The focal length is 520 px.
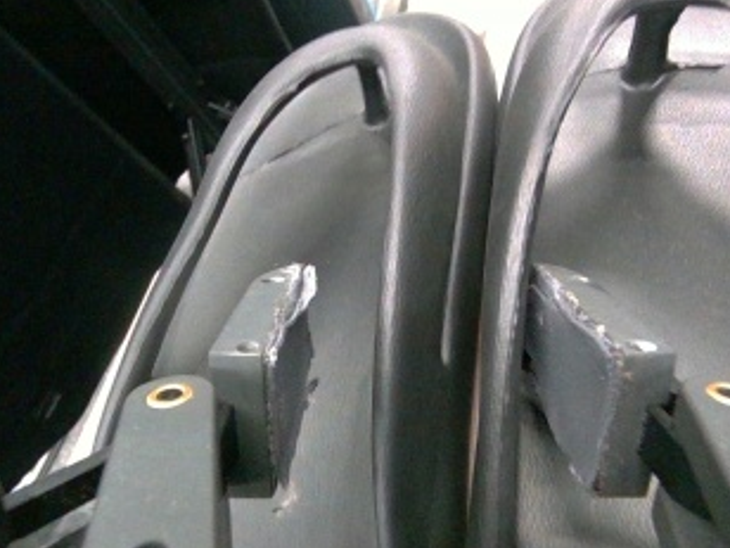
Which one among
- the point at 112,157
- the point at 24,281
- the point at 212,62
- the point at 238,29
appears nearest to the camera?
the point at 24,281

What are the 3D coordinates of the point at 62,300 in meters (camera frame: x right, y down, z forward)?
(-0.724, 0.063, 1.239)

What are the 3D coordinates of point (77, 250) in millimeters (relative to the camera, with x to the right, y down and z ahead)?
(-702, -57, 1262)

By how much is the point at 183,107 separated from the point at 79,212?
0.484 m

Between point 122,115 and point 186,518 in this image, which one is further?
point 122,115

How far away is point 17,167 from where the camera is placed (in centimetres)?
113.4

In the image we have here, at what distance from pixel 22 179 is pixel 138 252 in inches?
13.48

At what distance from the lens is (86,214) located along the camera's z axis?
127.7 cm

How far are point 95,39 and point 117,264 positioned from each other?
1.887 ft

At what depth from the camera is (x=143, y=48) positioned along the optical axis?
1.385 meters

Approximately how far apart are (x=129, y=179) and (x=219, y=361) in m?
1.466

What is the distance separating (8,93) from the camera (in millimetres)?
1110

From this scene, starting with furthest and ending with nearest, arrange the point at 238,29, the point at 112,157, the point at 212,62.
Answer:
the point at 212,62 > the point at 238,29 > the point at 112,157

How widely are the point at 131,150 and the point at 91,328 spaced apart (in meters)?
0.476

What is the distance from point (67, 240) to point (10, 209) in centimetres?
14.2

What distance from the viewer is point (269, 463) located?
0.247 feet

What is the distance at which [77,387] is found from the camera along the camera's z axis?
129.0 cm

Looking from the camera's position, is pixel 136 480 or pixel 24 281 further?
pixel 24 281

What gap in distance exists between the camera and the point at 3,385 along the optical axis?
1143 millimetres

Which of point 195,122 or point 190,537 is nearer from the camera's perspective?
point 190,537

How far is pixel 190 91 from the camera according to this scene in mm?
1548

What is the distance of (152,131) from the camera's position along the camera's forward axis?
1.508 meters

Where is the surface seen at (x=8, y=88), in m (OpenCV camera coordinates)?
(-0.763, -0.395, 1.110)
